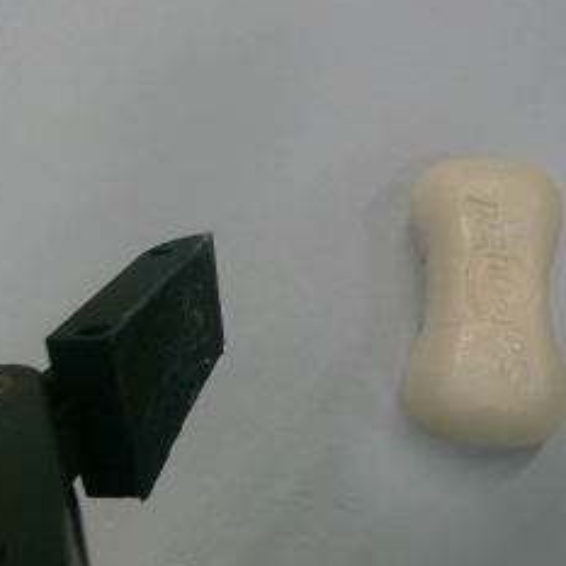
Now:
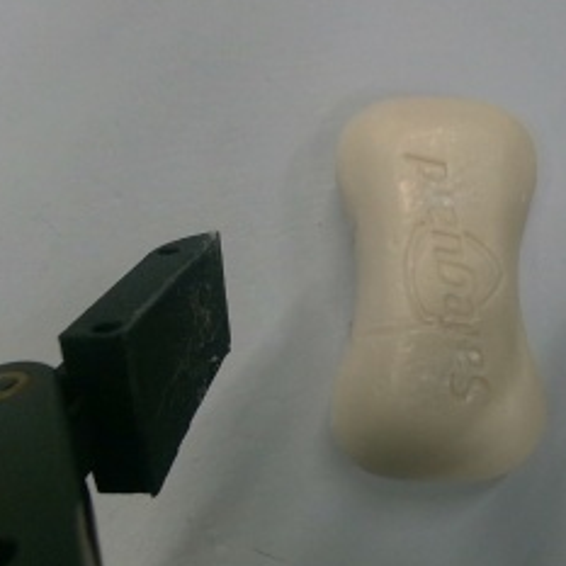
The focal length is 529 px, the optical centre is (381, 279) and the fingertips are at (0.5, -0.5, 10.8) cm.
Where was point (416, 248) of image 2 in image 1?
[475, 265]
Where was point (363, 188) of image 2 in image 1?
[434, 221]
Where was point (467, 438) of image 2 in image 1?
[512, 407]
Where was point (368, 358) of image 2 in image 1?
[437, 345]
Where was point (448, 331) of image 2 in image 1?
[498, 326]
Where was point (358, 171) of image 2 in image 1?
[431, 208]
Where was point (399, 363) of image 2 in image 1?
[461, 348]
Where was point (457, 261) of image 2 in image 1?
[505, 275]
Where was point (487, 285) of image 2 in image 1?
[526, 294]
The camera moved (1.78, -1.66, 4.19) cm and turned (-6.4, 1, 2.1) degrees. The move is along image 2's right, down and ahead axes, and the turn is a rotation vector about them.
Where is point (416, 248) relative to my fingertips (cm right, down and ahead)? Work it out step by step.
Same point in image 1: (475, 265)
Lens distortion: small
Corrected for the turn = (475, 265) rotated by (6.4, -1, -2.1) degrees = (465, 202)
Shift in x = 465 - 416 = 49 px
Pixels from centre = 465 - 381 = 84 px
Depth = (focal length · move right - pixels from centre · move ahead) / shift = (529 · 1.78 - 84 · 4.19) / 49 = (941.62 - 351.96) / 49 = 589.66 / 49 = 12.0 cm
Right of the camera = (x - centre x) · depth / focal length = (416 - 381) · 12.0 / 529 = 0.8 cm
Down from the camera = (y - centre y) · depth / focal length = (248 - 279) · 12.0 / 529 = -0.7 cm
Offset = (right, down, depth) - fingertips = (0.8, -0.7, 12.0) - (0.5, -0.5, 10.8) = (0.3, -0.2, 1.2) cm
Between the fingers? maybe
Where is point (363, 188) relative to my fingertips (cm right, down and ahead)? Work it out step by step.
Same point in image 1: (434, 221)
Lens distortion: small
Corrected for the turn = (434, 221) rotated by (6.4, -1, -2.1) degrees = (422, 159)
Shift in x = 422 - 363 = 59 px
Pixels from centre = 422 - 381 = 41 px
Depth = (focal length · move right - pixels from centre · move ahead) / shift = (529 · 1.78 - 41 · 4.19) / 59 = (941.62 - 171.79) / 59 = 769.83 / 59 = 13.0 cm
Right of the camera = (x - centre x) · depth / focal length = (363 - 381) · 13.0 / 529 = -0.4 cm
Down from the camera = (y - centre y) · depth / focal length = (188 - 279) · 13.0 / 529 = -2.2 cm
Offset = (right, down, depth) - fingertips = (-0.4, -2.2, 13.0) - (0.5, -0.5, 10.8) = (-0.9, -1.7, 2.2) cm
Between the fingers? no
